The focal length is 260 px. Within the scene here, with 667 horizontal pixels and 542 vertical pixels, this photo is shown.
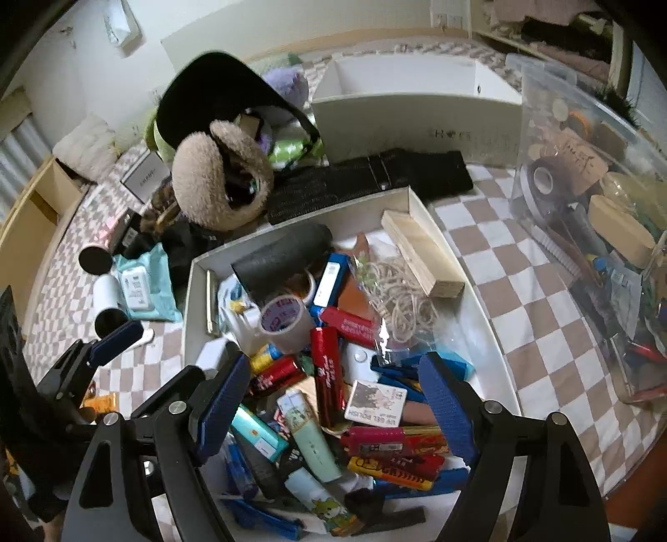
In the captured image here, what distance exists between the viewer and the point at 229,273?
0.997 ft

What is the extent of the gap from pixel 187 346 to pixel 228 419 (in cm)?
18.0

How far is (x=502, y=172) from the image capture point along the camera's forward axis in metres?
0.304

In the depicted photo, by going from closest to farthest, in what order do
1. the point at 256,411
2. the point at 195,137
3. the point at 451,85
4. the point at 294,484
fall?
the point at 294,484, the point at 256,411, the point at 195,137, the point at 451,85

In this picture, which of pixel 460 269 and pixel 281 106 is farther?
pixel 281 106

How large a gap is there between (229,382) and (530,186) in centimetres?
33.2

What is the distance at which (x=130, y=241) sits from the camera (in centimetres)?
37.8

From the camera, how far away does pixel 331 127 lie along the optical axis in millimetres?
303

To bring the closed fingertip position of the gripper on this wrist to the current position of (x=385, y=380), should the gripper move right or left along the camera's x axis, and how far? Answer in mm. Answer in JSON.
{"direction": "right", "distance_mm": 38}

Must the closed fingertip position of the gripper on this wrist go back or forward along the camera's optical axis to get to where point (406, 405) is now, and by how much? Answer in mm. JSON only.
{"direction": "forward", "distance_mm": 36}

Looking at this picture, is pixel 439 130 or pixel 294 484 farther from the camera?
pixel 439 130

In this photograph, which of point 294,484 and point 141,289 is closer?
point 294,484

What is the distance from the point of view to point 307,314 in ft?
0.695

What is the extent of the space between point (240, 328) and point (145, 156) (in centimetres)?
55.2

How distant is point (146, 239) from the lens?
32.4 cm

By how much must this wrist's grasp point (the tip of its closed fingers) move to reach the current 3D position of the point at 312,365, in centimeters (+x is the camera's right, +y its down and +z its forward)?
(-2.0, 2.5, 6.8)

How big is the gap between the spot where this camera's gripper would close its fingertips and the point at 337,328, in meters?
0.084

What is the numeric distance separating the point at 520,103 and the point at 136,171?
0.757 metres

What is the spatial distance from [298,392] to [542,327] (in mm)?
242

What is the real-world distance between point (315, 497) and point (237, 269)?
0.203 meters

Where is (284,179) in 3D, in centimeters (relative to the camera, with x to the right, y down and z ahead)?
(-7.6, -15.7, 35.0)

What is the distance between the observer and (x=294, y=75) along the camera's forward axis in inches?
12.56

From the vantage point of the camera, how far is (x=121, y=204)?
0.538m

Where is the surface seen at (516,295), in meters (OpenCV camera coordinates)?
(0.187, 0.009, 0.220)

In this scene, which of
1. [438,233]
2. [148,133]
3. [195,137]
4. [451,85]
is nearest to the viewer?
[438,233]

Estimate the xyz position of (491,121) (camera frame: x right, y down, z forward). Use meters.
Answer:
(0.208, -0.222, 0.246)

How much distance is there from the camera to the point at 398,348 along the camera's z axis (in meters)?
0.183
